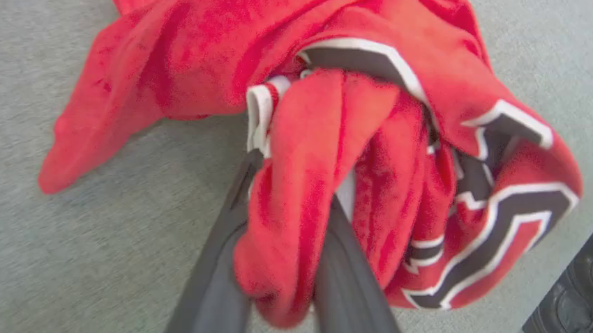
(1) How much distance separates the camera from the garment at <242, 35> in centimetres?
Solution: The garment at <242, 35> sits about 12.2 centimeters away.
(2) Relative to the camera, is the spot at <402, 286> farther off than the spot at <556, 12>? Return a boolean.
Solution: false
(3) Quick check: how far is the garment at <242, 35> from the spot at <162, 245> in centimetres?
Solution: About 10.6 centimeters apart.
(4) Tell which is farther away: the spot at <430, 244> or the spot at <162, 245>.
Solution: I'd go with the spot at <162, 245>.
